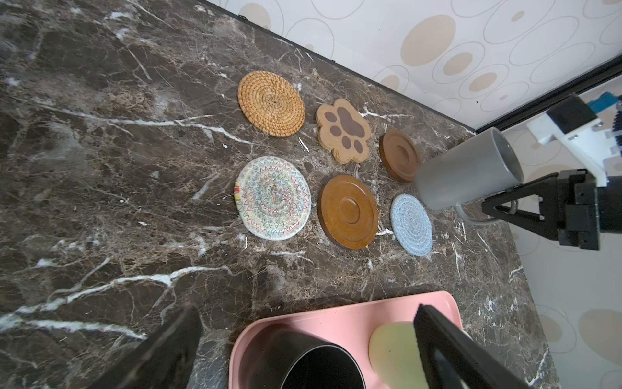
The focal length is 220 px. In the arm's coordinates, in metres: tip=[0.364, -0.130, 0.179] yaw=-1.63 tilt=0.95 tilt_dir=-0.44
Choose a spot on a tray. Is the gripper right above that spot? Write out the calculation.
Tray: at (346, 324)
Going straight down, the gripper lands at: (232, 304)
Gap right in the picture ≈ 0.147 m
Gap up in the picture ≈ -0.028 m
Picture right, in the arm's axes = (cos(yaw), sin(yaw)) = (cos(-1.63), sin(-1.63)) = (-0.059, -0.998)
Picture up, in the arm's axes = (-sin(yaw), cos(yaw)) = (0.998, -0.059)
Move = gap right · picture right + gap up · picture up = 0.147 · (-0.059, -0.998) + (-0.028) · (0.998, -0.059) = (-0.037, -0.145) m
New position = tip + move = (0.364, -0.130) + (-0.037, -0.145) = (0.327, -0.275) m
Length of the move = √((-0.037)² + (-0.145)²) = 0.150 m
Lined up (within 0.02 m)? 0.150 ≥ 0.02, so no
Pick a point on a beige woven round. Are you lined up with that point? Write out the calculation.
Beige woven round: at (269, 99)
Going straight down, the gripper lands at: (232, 304)
Gap right in the picture ≈ 0.019 m
Gap up in the picture ≈ 0.262 m
Picture right, in the arm's axes = (cos(yaw), sin(yaw)) = (cos(-1.63), sin(-1.63)) = (-0.059, -0.998)
Picture up, in the arm's axes = (-sin(yaw), cos(yaw)) = (0.998, -0.059)
Move = gap right · picture right + gap up · picture up = 0.019 · (-0.059, -0.998) + 0.262 · (0.998, -0.059) = (0.260, -0.034) m
New position = tip + move = (0.364, -0.130) + (0.260, -0.034) = (0.624, -0.164) m
Length of the move = √(0.260² + (-0.034)²) = 0.262 m
Lined up (within 0.02 m)? 0.262 ≥ 0.02, so no
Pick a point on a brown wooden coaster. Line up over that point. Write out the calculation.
Brown wooden coaster: at (346, 201)
Going straight down, the gripper lands at: (232, 304)
Gap right in the picture ≈ 0.154 m
Gap up in the picture ≈ 0.130 m
Picture right, in the arm's axes = (cos(yaw), sin(yaw)) = (cos(-1.63), sin(-1.63)) = (-0.059, -0.998)
Picture up, in the arm's axes = (-sin(yaw), cos(yaw)) = (0.998, -0.059)
Move = gap right · picture right + gap up · picture up = 0.154 · (-0.059, -0.998) + 0.130 · (0.998, -0.059) = (0.121, -0.161) m
New position = tip + move = (0.364, -0.130) + (0.121, -0.161) = (0.485, -0.291) m
Length of the move = √(0.121² + (-0.161)²) = 0.201 m
Lined up to begin with (within 0.02 m)? 0.201 ≥ 0.02, so no
